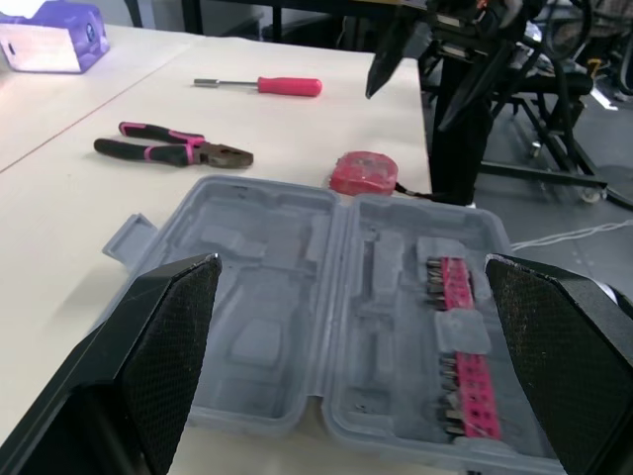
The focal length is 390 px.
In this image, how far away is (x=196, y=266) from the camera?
0.086 meters

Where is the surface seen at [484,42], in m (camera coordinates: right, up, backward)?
(0.130, 0.151, -0.298)

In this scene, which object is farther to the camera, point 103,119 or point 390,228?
point 103,119

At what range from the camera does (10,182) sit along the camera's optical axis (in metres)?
0.343

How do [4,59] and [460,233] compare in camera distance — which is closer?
[460,233]

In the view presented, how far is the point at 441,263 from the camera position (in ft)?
0.889

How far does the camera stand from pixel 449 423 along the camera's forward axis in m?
0.193

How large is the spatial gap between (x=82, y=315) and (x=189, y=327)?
0.200 meters

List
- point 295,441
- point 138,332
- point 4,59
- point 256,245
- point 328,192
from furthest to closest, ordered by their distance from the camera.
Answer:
point 4,59, point 328,192, point 256,245, point 295,441, point 138,332

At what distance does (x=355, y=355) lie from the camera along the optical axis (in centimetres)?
21.7

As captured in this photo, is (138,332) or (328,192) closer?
(138,332)

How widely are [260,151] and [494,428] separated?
32.1 centimetres

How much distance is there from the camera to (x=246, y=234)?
292 mm

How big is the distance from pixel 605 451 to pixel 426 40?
354mm

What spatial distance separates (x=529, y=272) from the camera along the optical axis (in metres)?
0.081

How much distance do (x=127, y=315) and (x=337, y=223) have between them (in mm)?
236

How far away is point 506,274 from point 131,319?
0.081 meters

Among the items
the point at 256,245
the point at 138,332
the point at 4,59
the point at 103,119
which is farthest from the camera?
the point at 4,59

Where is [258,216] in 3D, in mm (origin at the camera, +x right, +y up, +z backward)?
(-46, 16, -308)

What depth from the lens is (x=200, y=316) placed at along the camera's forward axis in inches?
3.40

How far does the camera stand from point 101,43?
60.2cm

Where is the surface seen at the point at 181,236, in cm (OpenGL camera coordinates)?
(-9.9, 0.0, -28.1)

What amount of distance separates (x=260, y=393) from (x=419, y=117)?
419 millimetres
